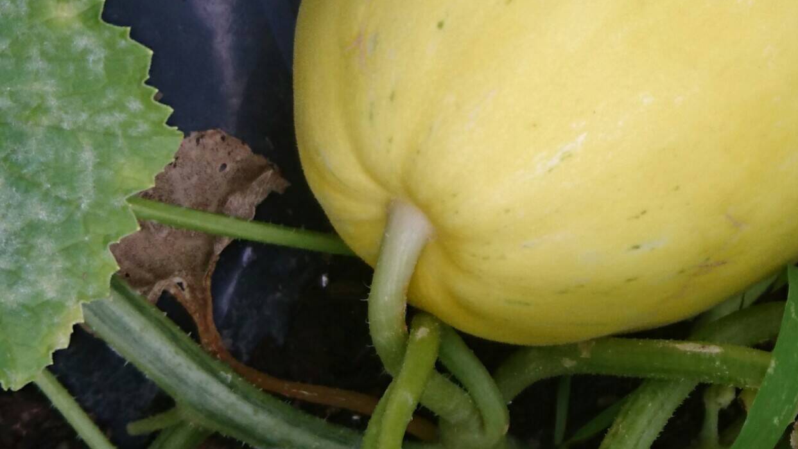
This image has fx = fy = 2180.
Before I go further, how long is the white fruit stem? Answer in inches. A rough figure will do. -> around 2 in
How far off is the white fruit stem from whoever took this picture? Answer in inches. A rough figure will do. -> around 22 in
